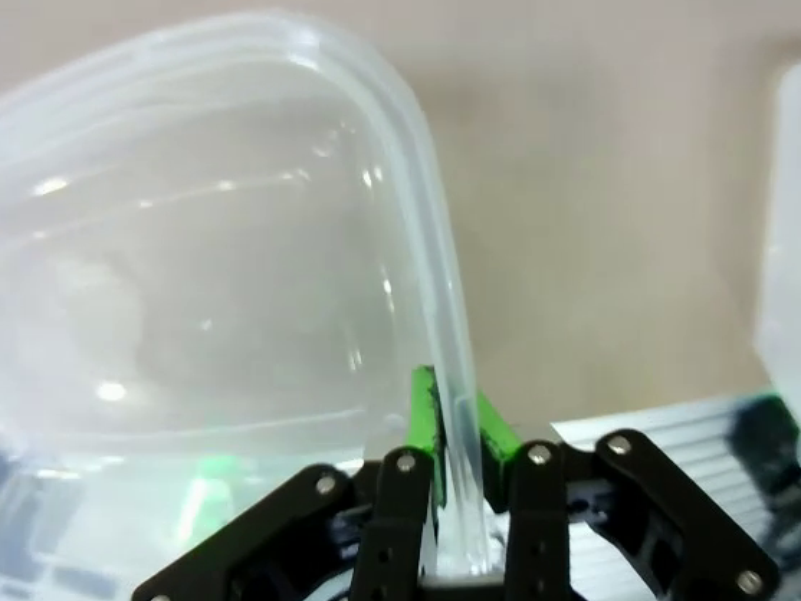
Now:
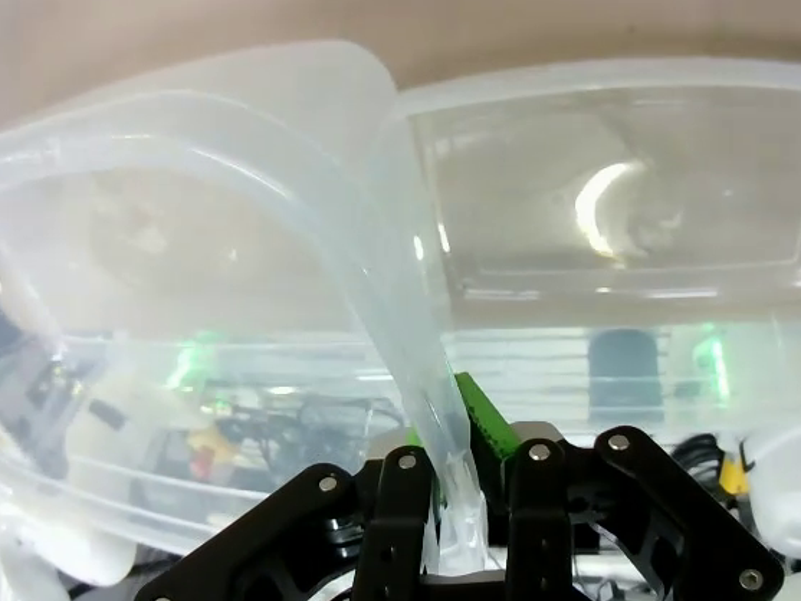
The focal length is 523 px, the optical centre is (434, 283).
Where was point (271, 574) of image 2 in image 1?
on the gripper
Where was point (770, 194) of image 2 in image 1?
out of view
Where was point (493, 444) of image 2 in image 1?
on the gripper
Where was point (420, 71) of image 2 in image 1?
[788, 48]
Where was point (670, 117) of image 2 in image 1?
out of view
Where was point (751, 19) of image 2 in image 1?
out of view
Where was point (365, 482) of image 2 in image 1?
on the gripper
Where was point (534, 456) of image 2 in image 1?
on the gripper
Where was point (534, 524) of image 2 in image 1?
on the gripper
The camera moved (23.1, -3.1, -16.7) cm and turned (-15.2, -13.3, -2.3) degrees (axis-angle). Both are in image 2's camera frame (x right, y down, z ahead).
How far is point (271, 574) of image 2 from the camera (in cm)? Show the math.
In image 1: it moves with the camera, so can't triangulate
Estimated depth ≈ 8.5 cm
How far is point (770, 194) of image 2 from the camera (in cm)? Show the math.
In image 1: out of view, so can't triangulate
Estimated depth ≈ 28.0 cm
